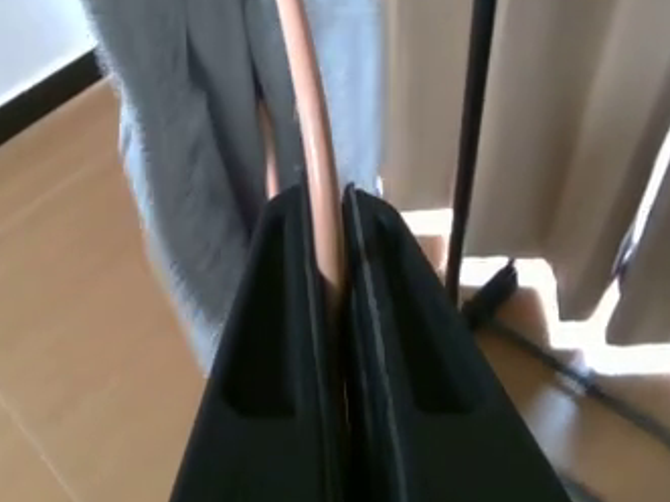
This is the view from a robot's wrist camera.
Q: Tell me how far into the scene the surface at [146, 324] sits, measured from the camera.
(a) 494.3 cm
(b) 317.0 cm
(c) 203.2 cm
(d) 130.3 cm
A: (d)
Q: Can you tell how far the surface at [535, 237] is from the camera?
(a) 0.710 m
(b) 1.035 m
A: (b)
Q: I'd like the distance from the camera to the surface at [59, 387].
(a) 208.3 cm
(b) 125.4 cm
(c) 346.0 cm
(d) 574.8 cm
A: (b)
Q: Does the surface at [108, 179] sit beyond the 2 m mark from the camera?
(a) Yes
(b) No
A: (b)
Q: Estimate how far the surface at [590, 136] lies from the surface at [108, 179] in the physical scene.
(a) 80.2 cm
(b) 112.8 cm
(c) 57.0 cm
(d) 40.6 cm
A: (b)
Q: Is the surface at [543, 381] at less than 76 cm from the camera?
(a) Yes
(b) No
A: (b)
